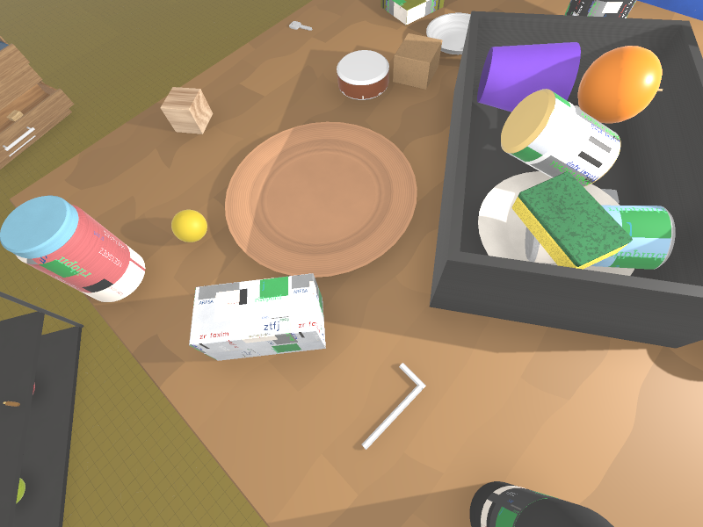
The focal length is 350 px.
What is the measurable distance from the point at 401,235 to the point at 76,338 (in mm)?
1302

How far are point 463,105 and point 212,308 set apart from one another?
0.346 metres

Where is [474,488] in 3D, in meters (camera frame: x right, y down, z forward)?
(0.115, 0.212, 0.333)

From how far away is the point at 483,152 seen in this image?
51.3cm

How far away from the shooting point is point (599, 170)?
0.401 meters

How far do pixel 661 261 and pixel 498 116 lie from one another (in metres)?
0.306

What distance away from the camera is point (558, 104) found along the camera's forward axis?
14.52 inches

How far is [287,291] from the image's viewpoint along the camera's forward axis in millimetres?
359

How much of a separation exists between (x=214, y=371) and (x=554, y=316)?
0.371m

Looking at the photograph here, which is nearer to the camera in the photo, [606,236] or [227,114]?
[606,236]

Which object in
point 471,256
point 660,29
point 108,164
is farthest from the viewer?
point 108,164

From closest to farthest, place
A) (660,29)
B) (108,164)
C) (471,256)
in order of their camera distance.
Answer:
(471,256), (660,29), (108,164)

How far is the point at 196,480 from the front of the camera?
3.328ft

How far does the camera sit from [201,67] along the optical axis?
6.185ft

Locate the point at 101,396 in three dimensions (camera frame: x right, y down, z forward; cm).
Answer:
(-80.2, 42.7, 113.8)

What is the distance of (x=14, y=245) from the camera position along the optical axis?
1.096 ft

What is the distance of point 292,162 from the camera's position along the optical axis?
0.526 meters

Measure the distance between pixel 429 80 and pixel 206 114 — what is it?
367 mm

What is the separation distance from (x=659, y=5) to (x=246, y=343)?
0.907m

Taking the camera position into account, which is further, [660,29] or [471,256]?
[660,29]

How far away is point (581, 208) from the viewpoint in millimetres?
344

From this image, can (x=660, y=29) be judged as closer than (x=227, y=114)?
Yes

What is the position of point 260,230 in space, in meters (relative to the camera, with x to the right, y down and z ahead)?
(-0.120, -0.043, 0.468)
